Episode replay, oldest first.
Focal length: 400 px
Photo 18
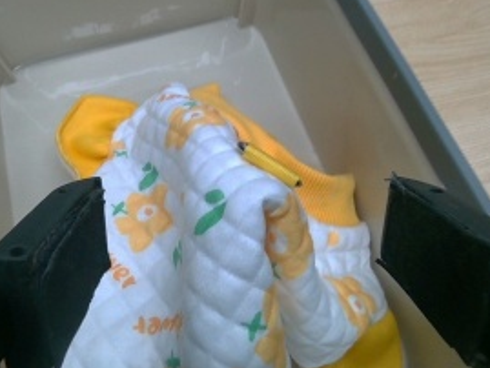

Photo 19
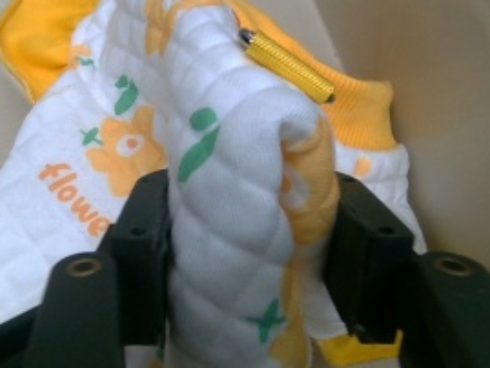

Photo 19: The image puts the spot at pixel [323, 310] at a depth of 10 centimetres.
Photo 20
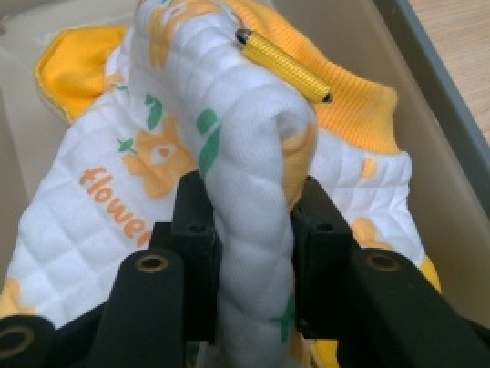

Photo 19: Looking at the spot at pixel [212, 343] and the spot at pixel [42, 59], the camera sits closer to the spot at pixel [212, 343].
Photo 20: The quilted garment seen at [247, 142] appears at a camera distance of 8 centimetres.
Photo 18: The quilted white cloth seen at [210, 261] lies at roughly 11 centimetres from the camera.
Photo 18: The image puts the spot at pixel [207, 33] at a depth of 26 centimetres.
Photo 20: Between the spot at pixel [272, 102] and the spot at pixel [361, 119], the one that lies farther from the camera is the spot at pixel [361, 119].
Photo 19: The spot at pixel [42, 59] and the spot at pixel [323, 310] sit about 14 centimetres from each other.
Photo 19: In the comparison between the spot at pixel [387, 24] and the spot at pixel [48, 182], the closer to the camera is the spot at pixel [48, 182].
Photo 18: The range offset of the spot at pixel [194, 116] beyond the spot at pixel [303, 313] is 2 centimetres.
